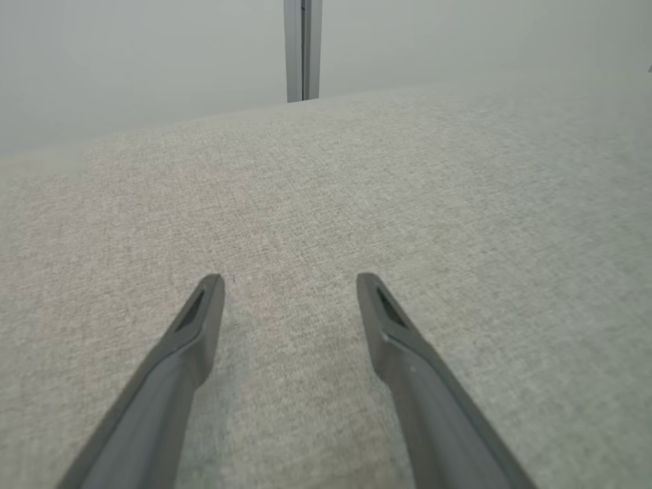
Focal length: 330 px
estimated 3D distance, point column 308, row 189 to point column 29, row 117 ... 52.1 cm
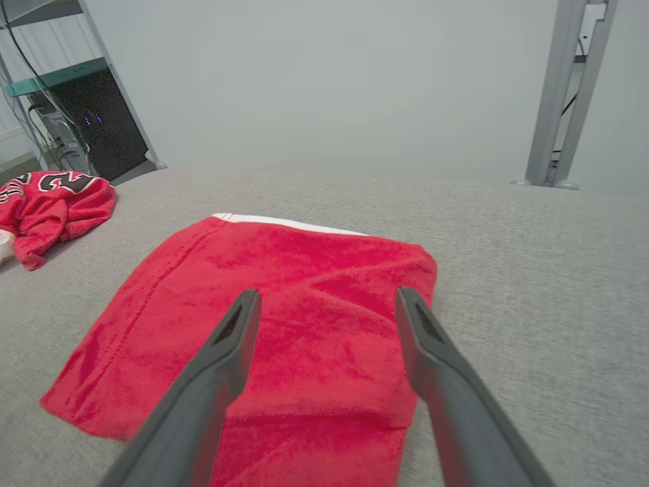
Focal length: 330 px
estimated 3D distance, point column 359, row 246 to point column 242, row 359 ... 11.0 cm
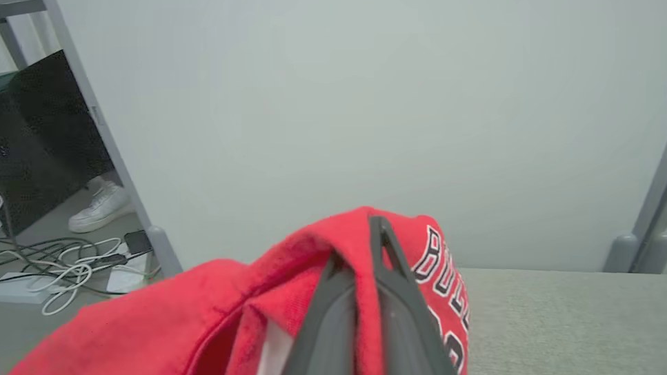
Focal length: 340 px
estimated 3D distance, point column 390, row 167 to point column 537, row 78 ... 26.5 cm
